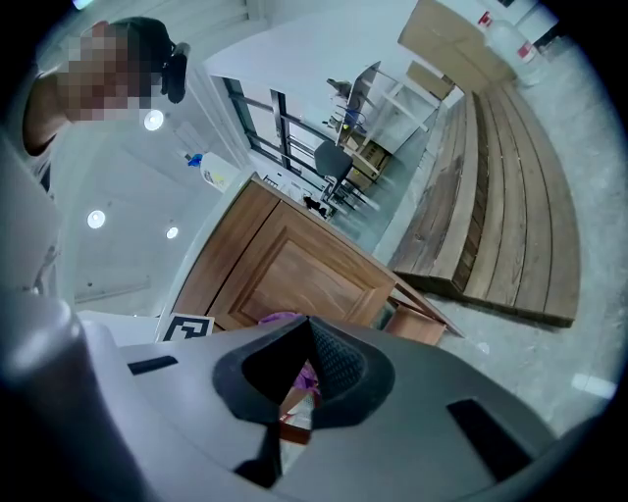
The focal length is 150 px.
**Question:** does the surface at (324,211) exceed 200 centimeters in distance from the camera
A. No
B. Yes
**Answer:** B

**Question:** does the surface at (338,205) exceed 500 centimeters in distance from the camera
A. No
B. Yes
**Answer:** A

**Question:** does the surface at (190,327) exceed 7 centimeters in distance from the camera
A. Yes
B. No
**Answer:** A

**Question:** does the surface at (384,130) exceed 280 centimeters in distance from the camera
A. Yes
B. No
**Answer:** B

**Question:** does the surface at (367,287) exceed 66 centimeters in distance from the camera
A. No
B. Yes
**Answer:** A

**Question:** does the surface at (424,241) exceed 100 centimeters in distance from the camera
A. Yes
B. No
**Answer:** B

